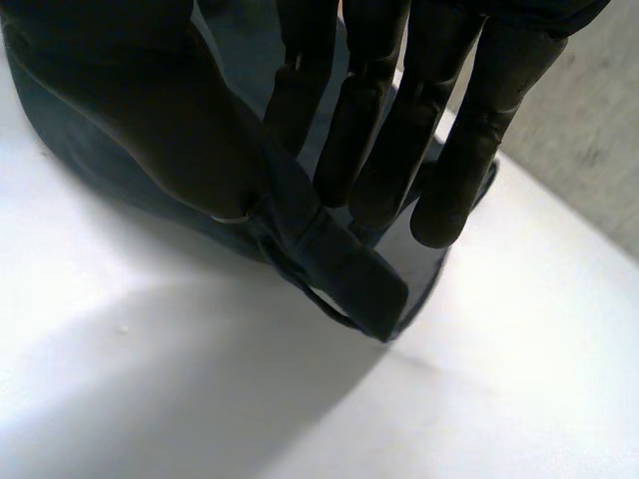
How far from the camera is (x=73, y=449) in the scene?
4.80 inches

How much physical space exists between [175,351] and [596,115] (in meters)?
0.625

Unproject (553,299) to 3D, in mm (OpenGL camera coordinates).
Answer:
(191, -51, -314)

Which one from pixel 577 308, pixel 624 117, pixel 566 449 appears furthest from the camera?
pixel 624 117

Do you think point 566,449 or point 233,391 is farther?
point 566,449

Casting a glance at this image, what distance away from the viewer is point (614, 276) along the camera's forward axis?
1.370 feet

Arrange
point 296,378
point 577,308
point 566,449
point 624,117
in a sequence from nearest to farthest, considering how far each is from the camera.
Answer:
point 296,378 → point 566,449 → point 577,308 → point 624,117

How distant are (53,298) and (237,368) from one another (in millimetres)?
75

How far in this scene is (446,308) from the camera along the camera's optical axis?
24.5cm

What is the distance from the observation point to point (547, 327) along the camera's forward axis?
0.280 metres

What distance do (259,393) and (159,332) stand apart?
47mm

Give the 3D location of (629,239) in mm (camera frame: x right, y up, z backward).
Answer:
(441, -5, -548)

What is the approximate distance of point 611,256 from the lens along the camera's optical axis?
0.462 metres

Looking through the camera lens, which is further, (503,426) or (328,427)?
(503,426)

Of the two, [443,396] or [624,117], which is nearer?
[443,396]

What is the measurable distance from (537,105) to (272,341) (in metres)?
0.588

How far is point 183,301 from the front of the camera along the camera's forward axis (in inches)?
6.67

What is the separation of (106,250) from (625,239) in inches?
25.64

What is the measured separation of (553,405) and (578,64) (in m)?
0.511

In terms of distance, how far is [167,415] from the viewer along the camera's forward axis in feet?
0.454

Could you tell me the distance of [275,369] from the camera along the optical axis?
16.6cm

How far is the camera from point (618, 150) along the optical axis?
0.533m

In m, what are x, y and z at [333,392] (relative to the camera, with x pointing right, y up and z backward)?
(0.008, -0.068, -0.170)
